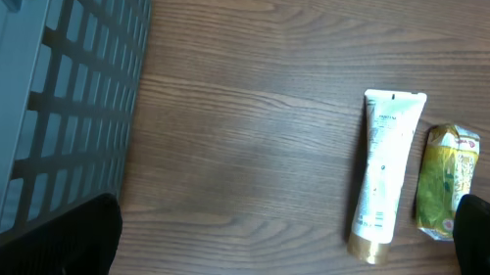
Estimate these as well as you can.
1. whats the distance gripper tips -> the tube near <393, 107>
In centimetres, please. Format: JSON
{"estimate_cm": 33.3}
